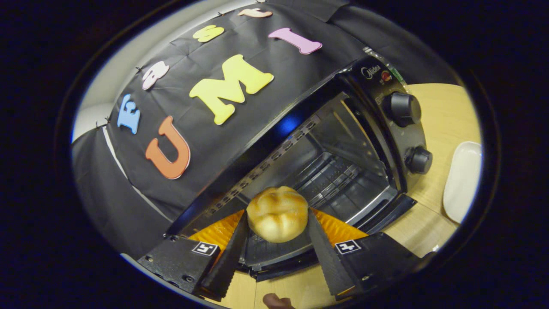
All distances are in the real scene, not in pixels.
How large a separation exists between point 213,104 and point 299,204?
61.5 centimetres

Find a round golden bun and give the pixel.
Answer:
[277,212]

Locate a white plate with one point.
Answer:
(460, 180)

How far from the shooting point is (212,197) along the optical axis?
0.109 meters

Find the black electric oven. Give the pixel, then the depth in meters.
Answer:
(369, 85), 0.077 meters

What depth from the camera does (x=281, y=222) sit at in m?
0.112

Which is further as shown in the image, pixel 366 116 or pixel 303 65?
pixel 303 65

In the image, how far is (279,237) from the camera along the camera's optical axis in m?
0.107

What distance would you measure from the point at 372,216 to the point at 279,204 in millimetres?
137

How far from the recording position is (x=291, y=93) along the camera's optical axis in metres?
0.550

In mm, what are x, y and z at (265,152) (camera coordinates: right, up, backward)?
(-7, 4, -98)

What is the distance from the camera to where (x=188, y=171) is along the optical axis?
0.589 meters

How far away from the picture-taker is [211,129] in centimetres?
56.5

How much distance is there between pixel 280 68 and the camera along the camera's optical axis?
52.1cm

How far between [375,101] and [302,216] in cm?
13.7

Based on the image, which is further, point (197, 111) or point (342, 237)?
point (197, 111)

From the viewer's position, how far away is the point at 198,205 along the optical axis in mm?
109

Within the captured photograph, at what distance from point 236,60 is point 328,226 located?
782mm

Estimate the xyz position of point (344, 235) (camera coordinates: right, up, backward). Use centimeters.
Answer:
(5.1, -6.7, -7.8)
